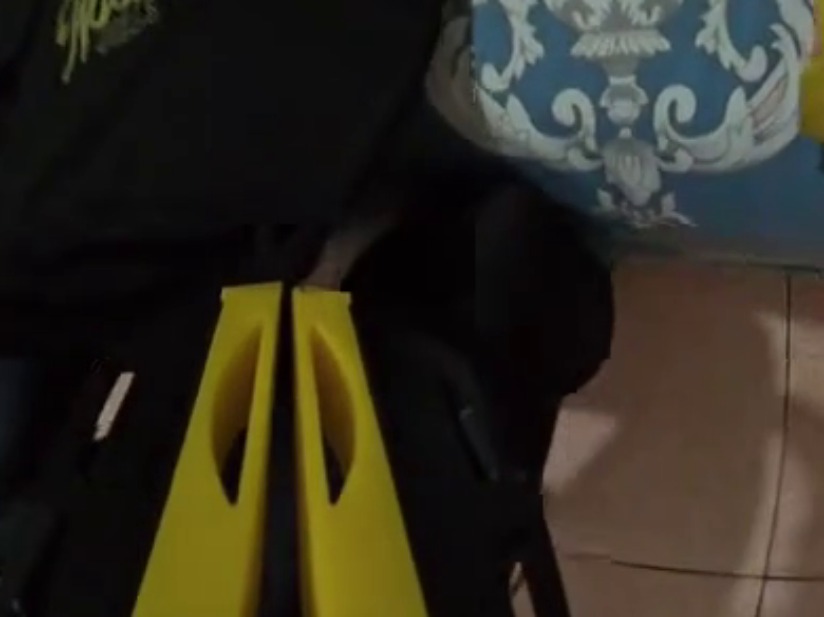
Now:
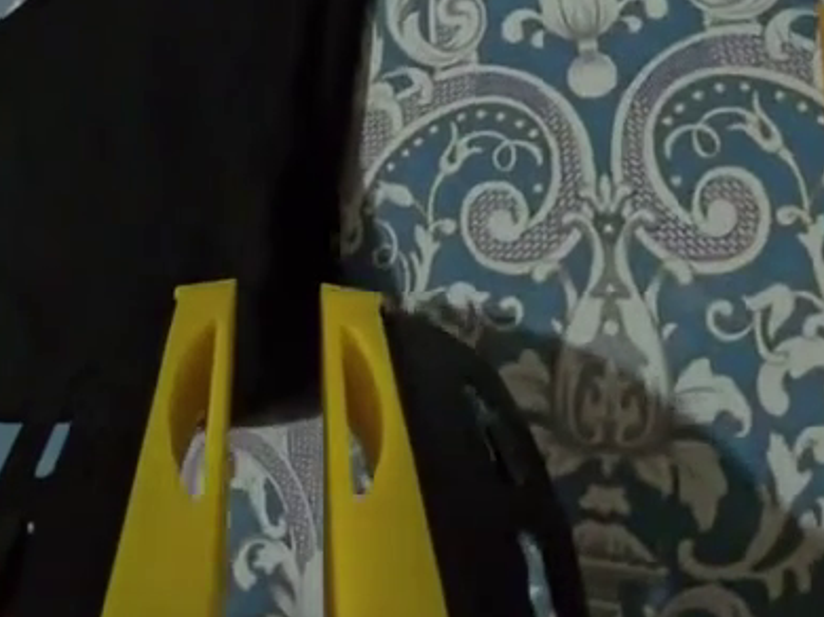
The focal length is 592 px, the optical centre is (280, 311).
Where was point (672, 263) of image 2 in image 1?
out of view
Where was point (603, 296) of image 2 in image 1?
out of view
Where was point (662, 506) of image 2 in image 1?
out of view
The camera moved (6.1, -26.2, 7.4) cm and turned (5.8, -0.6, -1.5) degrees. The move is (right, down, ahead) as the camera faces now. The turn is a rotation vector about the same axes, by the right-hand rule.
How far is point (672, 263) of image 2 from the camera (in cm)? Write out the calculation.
Same point in image 1: out of view, so can't triangulate
Estimated depth ≈ 17.0 cm
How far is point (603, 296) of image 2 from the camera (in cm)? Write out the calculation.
Same point in image 1: out of view, so can't triangulate
Estimated depth ≈ 18.4 cm
